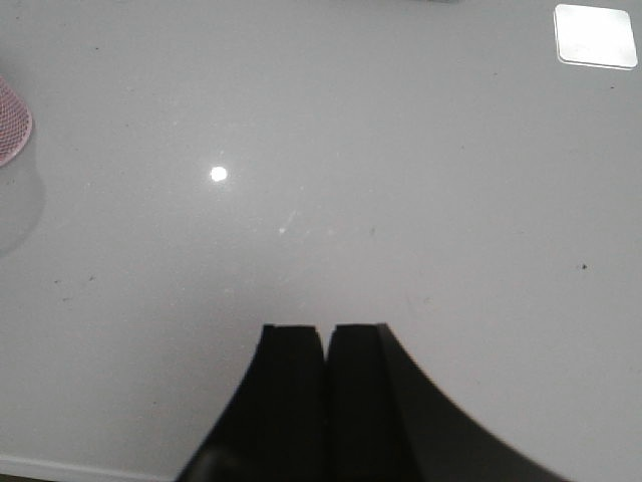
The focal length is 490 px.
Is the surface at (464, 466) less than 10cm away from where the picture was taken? yes
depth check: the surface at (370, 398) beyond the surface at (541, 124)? no
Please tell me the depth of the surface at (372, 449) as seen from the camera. 7.6cm
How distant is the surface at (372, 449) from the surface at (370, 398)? 1.2cm
